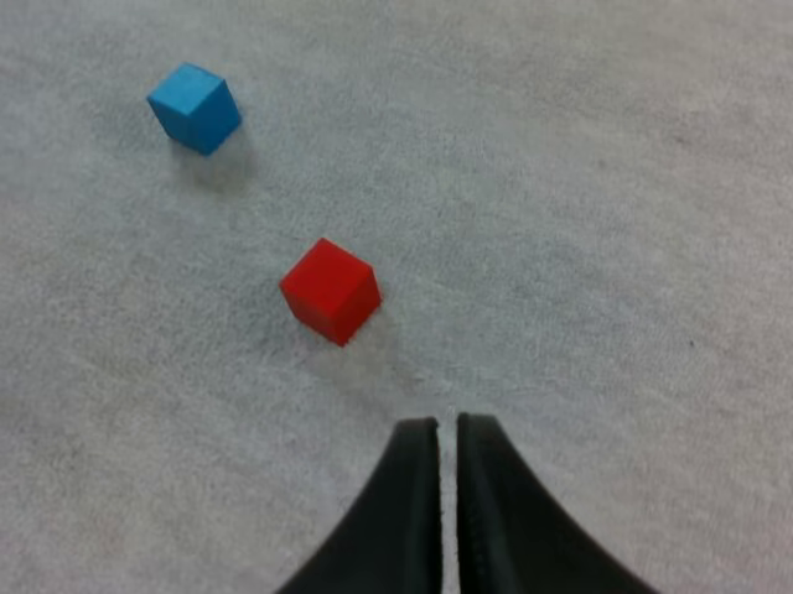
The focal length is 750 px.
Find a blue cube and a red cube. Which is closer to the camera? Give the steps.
Blue cube: at (193, 108), depth ≈ 51.2 cm
Red cube: at (331, 291), depth ≈ 42.1 cm
Comparison: 42.1 < 51.2
Answer: red cube
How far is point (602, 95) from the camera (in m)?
0.526
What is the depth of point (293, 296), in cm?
42.7
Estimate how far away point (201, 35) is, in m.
0.620
